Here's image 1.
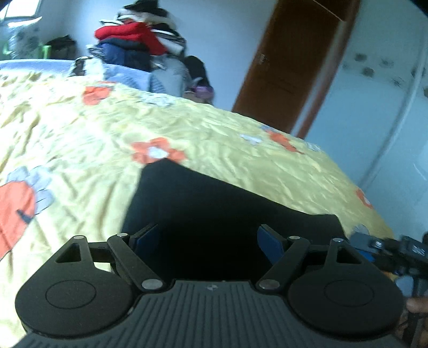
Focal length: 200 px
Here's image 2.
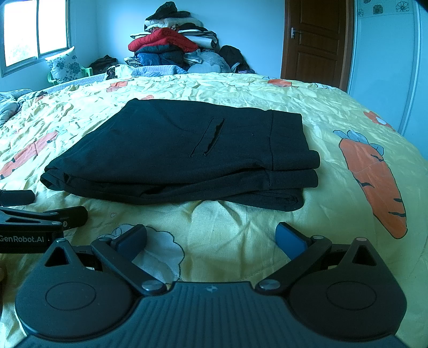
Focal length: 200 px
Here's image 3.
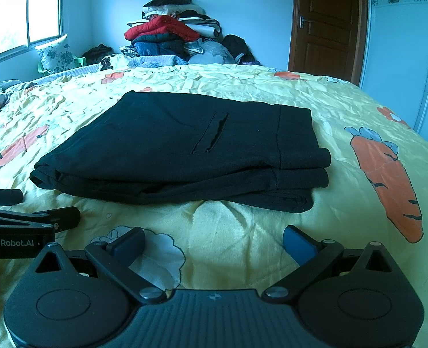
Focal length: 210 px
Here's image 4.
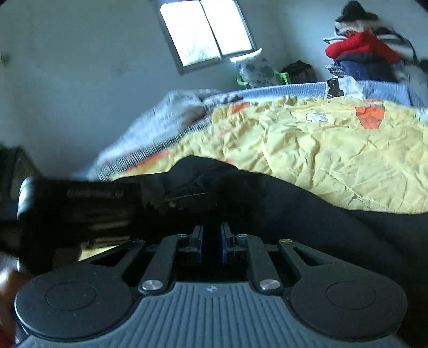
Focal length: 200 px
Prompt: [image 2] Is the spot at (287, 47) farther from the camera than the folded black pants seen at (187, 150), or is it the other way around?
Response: The spot at (287, 47)

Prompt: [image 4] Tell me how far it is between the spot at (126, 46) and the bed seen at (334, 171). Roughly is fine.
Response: 2.16m

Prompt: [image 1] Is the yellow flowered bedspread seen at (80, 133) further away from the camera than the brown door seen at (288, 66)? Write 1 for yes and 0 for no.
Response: 0

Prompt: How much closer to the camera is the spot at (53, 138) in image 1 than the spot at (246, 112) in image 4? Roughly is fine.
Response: 0.42m

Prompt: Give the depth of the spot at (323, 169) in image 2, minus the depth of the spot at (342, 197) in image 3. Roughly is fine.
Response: 0.03m

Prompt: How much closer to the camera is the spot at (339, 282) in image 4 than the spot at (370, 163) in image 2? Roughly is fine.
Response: 0.15m

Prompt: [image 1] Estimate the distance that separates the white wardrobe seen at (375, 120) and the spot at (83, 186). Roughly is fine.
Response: 1.21m

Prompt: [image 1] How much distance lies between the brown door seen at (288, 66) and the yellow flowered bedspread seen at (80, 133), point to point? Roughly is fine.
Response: 2.50m

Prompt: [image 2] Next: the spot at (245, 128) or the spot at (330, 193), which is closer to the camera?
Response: The spot at (330, 193)

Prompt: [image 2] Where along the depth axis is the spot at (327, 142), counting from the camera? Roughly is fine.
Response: 0.24m

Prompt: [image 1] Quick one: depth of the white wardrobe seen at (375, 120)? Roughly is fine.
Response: 0.75m

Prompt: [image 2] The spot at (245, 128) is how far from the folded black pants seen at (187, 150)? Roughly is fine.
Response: 0.07m

